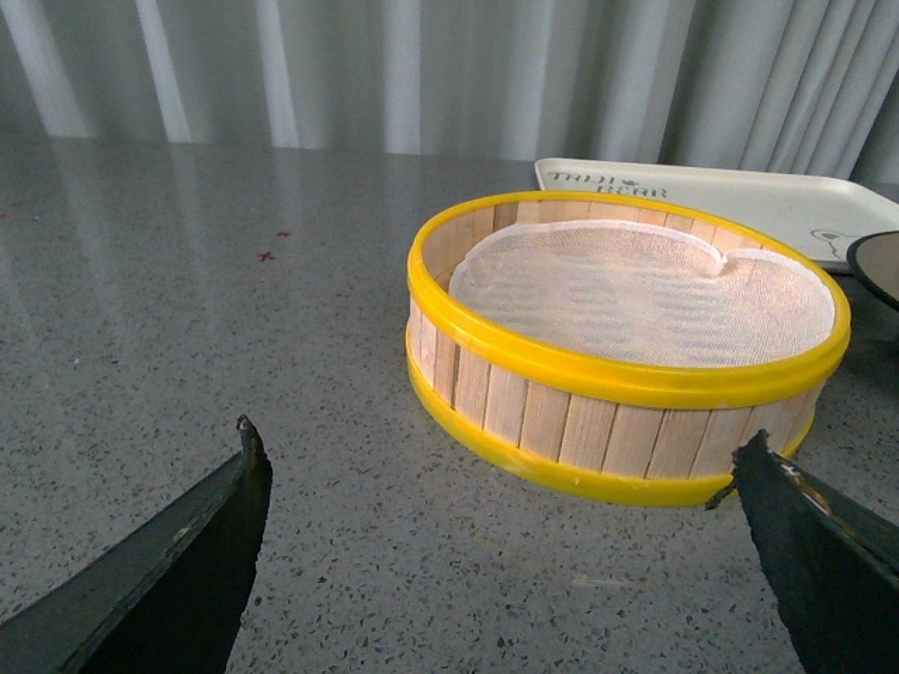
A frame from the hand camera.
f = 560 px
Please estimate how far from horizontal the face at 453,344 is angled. 87°
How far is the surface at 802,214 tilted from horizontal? 1°
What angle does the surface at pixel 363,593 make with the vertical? 90°
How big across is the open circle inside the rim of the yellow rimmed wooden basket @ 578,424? 8.2 in
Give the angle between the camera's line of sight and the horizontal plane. 31°
